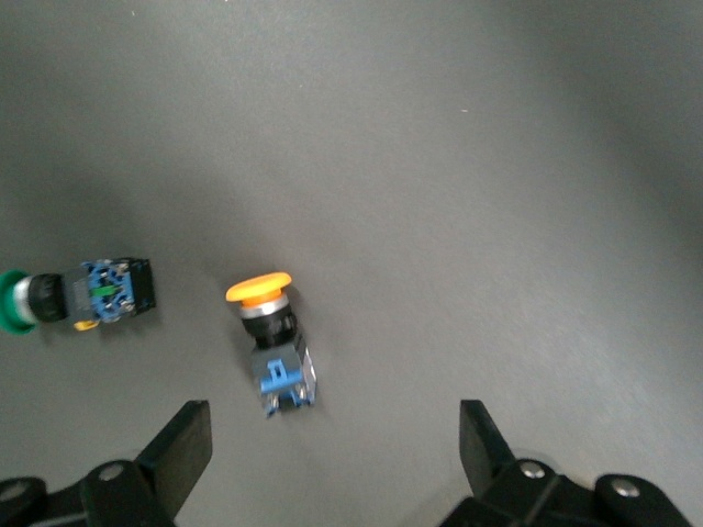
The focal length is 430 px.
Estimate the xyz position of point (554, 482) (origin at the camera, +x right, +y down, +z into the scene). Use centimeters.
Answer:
(4.7, 5.1, 9.9)

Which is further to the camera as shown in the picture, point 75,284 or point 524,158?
point 524,158

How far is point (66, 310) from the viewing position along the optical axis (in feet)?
0.820

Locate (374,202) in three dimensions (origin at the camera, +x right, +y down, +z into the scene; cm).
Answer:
(1.3, -4.1, 27.7)

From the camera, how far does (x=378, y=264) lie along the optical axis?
280 mm

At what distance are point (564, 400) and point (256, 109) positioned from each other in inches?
11.10

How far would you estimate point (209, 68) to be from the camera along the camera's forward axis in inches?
10.65

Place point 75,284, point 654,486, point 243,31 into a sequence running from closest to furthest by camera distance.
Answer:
point 654,486, point 75,284, point 243,31

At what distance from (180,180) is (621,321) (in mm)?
307

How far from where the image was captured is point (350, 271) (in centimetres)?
28.0

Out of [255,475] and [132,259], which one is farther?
[255,475]

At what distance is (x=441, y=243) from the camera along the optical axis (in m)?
0.280

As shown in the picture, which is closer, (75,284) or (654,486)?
(654,486)

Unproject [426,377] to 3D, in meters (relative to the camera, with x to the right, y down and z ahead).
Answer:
(0.048, 0.075, 0.284)

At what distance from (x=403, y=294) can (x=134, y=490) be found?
8.10 inches

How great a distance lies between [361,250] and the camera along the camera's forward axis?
279mm

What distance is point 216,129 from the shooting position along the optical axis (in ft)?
0.894

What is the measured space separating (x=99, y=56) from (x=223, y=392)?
0.759ft

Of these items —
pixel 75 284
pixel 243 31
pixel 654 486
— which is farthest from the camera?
pixel 243 31

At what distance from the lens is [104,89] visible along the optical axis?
10.62 inches

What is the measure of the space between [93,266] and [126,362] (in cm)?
7.1

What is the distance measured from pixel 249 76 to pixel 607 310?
11.13 inches

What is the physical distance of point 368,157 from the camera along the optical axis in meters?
0.276
